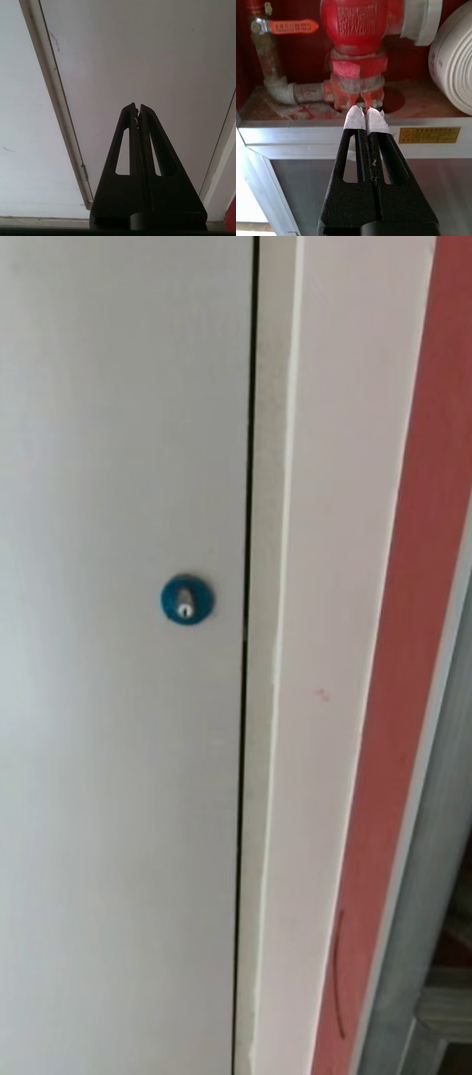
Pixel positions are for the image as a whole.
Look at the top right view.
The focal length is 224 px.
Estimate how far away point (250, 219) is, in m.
1.030
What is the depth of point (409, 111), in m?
0.387
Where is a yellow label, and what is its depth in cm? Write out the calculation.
Pixel: (429, 135)
Edges: (399, 135), (458, 135)
Apparent span = 458 - 399 = 59 px
Physical span ≈ 9.2 cm
Depth = focal length · physical span / apparent span = 224 · 9.2 / 59 = 34.9 cm
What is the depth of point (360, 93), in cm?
37.1
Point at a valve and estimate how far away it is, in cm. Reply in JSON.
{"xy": [358, 30], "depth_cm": 29.9}
